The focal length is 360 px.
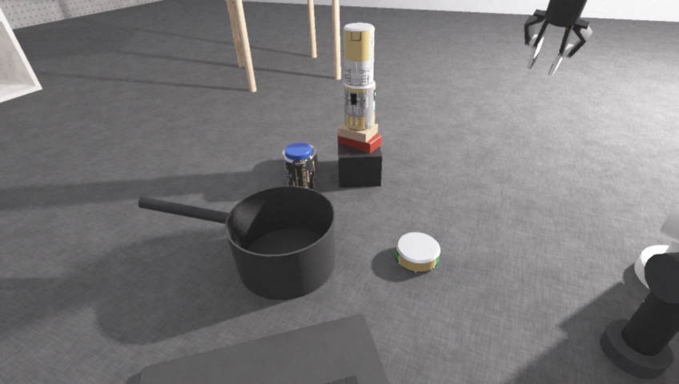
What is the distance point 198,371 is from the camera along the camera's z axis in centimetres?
53.8

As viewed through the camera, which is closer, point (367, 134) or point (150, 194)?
point (367, 134)

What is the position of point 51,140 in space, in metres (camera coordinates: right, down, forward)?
(-0.957, -0.172, 1.205)

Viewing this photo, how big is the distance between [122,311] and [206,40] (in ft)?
6.85

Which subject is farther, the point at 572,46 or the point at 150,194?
the point at 150,194

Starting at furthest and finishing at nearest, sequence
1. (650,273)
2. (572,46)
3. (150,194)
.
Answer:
(150,194) > (572,46) > (650,273)

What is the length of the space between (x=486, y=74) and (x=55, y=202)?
5.371 feet

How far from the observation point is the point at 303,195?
2.457 ft

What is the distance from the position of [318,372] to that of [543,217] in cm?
60.6

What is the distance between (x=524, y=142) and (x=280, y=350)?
93.5 cm

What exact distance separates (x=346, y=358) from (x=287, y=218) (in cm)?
33.3

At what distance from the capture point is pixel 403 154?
106.6 centimetres

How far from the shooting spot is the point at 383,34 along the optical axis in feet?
7.52

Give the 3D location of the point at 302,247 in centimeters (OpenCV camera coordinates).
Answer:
(-7.8, 11.6, 75.5)

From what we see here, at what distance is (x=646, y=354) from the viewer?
1.686 ft

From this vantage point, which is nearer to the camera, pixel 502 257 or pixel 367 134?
pixel 502 257

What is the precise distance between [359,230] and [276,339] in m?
0.31

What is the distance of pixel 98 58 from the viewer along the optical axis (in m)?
2.03

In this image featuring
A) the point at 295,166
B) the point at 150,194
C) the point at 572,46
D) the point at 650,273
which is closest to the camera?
the point at 650,273

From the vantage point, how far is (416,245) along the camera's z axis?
707 millimetres

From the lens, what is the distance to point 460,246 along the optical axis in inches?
29.51

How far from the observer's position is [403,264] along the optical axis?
0.70m

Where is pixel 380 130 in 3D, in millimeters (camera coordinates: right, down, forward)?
(136, -205, 1199)
